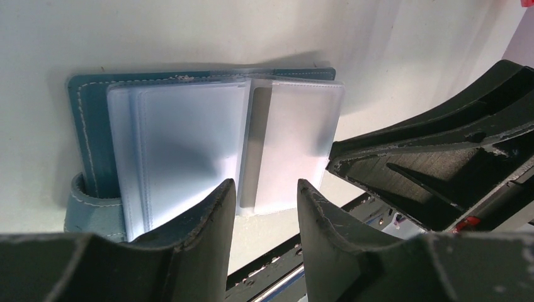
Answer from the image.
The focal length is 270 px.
Measured left/right from the fingertips, the small strap at x=95, y=216 sits 7.2 cm left.
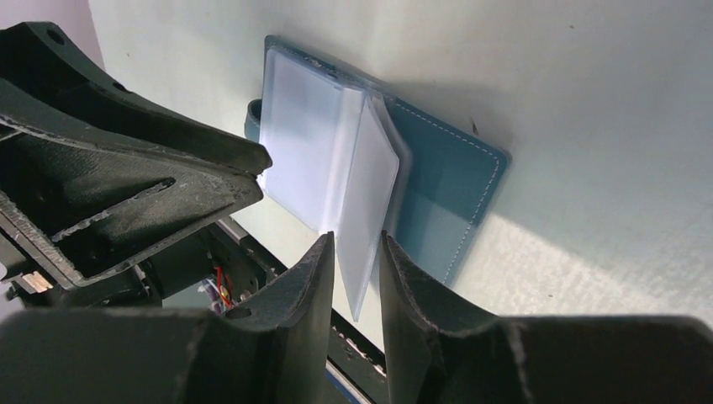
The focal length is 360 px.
Measured left/right from the fingertips, the small strap sits 6.6 cm left.
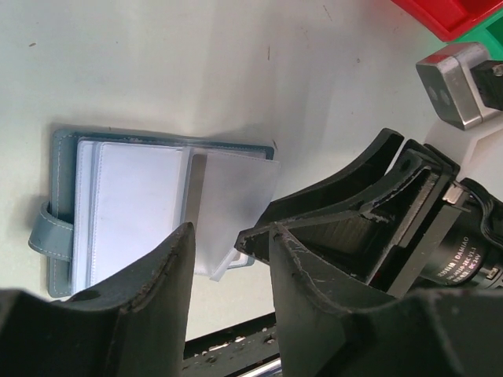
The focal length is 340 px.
Measured left/right from the fingertips, the small strap at x=50, y=239 sits 9.9 cm left.
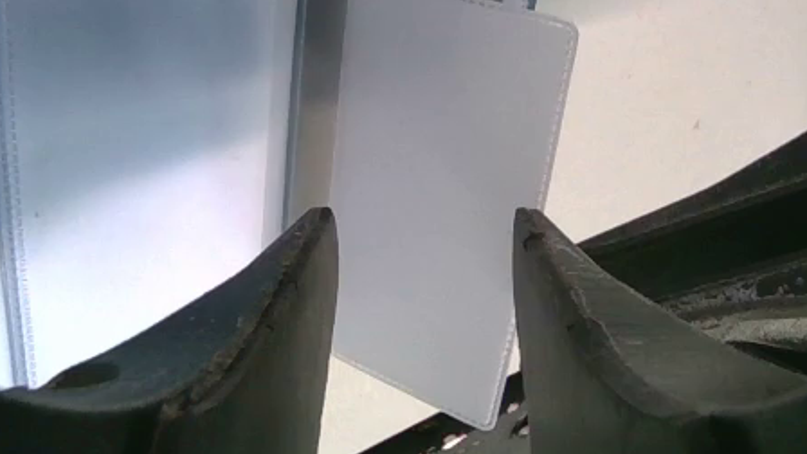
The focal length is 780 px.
Measured left/right from the fingertips, the wallet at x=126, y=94 sits 5.6 cm left.
